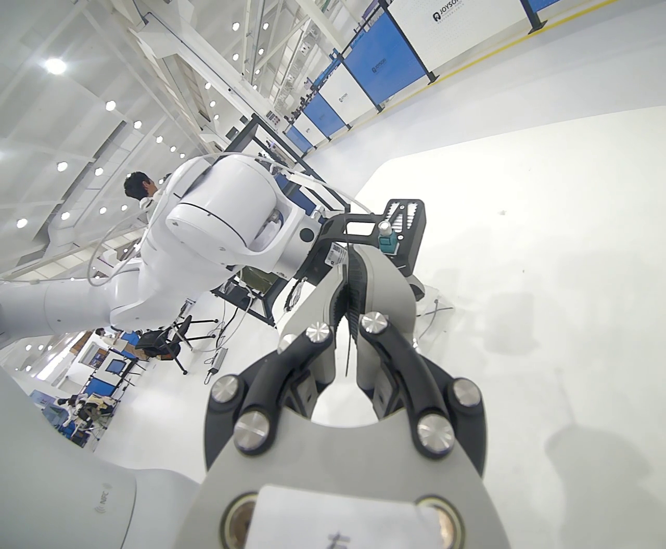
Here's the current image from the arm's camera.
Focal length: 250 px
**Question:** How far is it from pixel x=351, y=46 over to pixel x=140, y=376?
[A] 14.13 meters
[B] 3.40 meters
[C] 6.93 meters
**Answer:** [C] 6.93 meters

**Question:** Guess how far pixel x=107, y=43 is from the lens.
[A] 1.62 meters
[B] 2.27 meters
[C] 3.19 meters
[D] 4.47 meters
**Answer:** [C] 3.19 meters

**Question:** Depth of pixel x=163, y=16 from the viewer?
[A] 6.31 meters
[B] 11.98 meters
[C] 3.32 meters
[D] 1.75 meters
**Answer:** [C] 3.32 meters

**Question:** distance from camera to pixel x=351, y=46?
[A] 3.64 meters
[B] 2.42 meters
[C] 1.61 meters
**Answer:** [A] 3.64 meters

